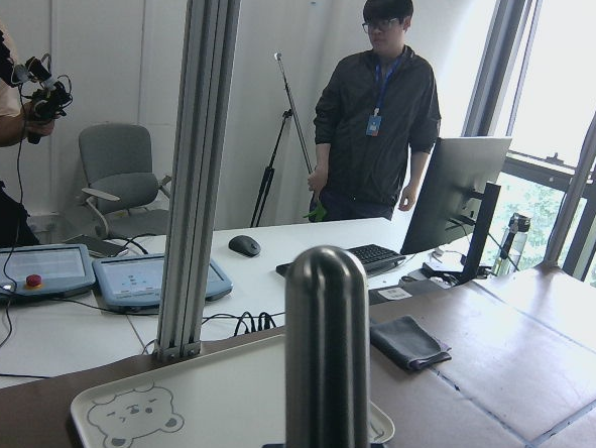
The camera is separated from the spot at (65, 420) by 59 centimetres.
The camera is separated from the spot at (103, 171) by 231 centimetres.
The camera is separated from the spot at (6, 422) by 57 centimetres.
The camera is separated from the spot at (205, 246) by 69 centimetres.
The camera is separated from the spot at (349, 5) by 249 centimetres.
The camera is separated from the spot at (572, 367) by 91 centimetres.
